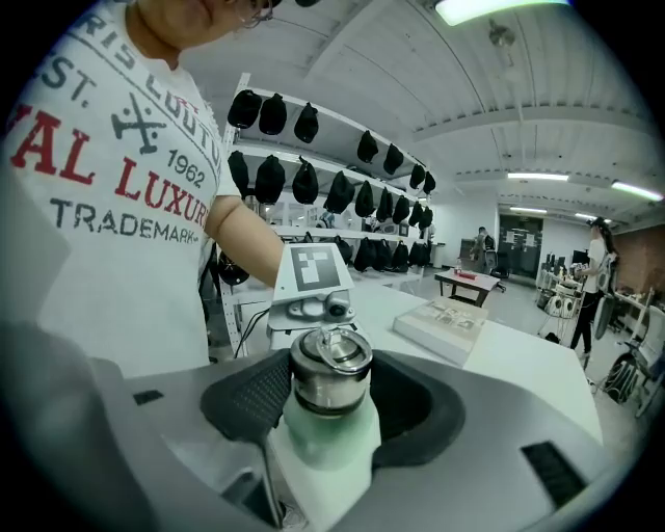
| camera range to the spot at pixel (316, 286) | 159 mm |
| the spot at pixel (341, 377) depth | 87 mm |
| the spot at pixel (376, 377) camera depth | 92 mm |
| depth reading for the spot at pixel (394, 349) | 281 mm |
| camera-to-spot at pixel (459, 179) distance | 2888 mm |
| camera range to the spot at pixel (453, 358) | 223 mm |
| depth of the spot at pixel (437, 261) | 4317 mm |
